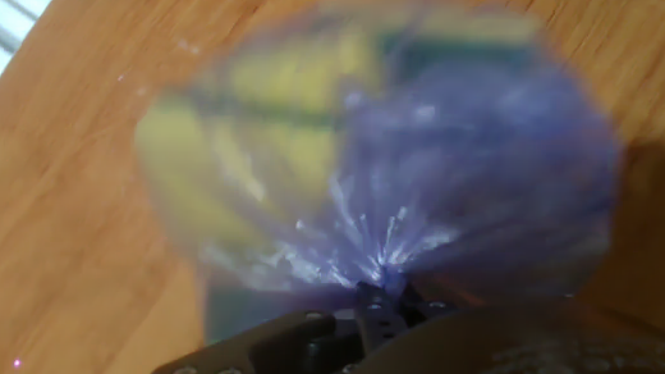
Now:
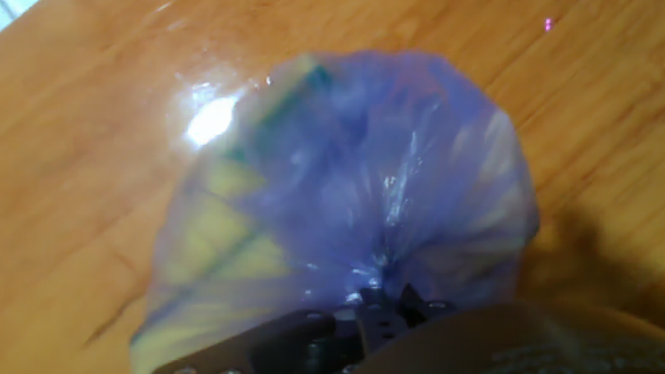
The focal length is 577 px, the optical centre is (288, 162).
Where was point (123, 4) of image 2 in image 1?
[49, 117]
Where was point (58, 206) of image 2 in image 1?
[43, 363]
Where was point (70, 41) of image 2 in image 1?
[4, 175]
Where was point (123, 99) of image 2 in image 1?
[79, 222]
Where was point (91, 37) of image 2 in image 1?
[25, 164]
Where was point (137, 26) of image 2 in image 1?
[71, 136]
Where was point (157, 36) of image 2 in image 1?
[97, 141]
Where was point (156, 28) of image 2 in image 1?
[93, 133]
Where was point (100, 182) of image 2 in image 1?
[81, 322]
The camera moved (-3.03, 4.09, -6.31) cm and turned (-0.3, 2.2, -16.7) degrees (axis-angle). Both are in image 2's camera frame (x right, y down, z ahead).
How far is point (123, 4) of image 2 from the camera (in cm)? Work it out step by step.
Same point in image 1: (49, 117)
Lens distortion: small
Corrected for the turn = (49, 117) rotated by (0.3, -2.2, 16.7) degrees = (47, 42)
Shift in x = 47 - 123 = -76 px
Pixels from centre = 47 - 288 = -241 px
Depth = (focal length × move right - pixels from centre × move ahead) / shift = (577 × (-3.03) - (-241) × (-6.31)) / (-76) = (-1748.31 - 1520.71) / (-76) = -3269.02 / (-76) = 43.0 cm
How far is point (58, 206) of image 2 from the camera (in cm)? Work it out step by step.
Same point in image 1: (43, 363)
Lens distortion: small
Corrected for the turn = (43, 363) rotated by (0.3, -2.2, 16.7) degrees = (-31, 280)
Shift in x = -31 - 58 = -89 px
Pixels from centre = -31 - 288 = -319 px
Depth = (focal length × move right - pixels from centre × move ahead) / shift = (577 × (-3.03) - (-319) × (-6.31)) / (-89) = (-1748.31 - 2012.89) / (-89) = -3761.2 / (-89) = 42.3 cm
